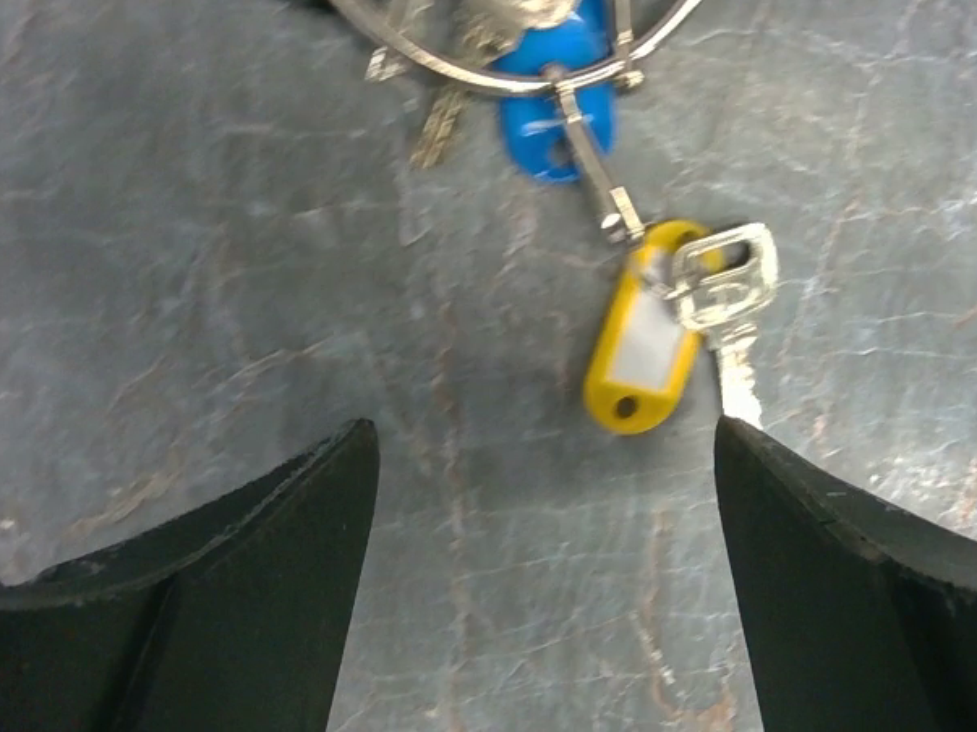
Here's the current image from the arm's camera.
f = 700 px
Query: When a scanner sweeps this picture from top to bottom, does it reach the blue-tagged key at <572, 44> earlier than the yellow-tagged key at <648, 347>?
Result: yes
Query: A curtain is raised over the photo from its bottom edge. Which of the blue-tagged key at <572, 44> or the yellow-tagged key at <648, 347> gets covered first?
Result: the yellow-tagged key
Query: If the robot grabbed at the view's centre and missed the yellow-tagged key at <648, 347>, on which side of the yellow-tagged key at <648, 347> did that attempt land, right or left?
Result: left
